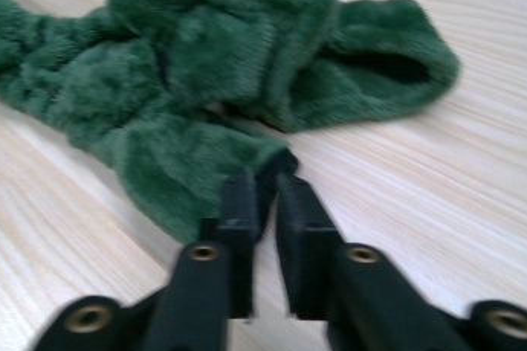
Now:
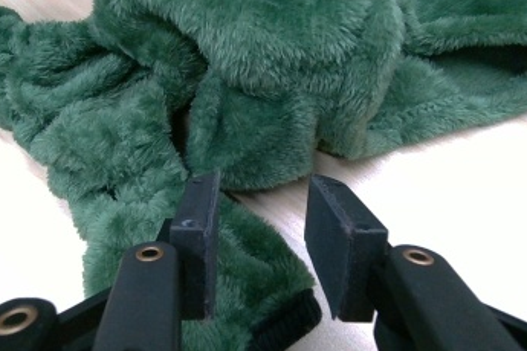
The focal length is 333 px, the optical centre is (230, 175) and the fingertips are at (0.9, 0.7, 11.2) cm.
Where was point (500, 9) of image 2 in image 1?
[391, 26]
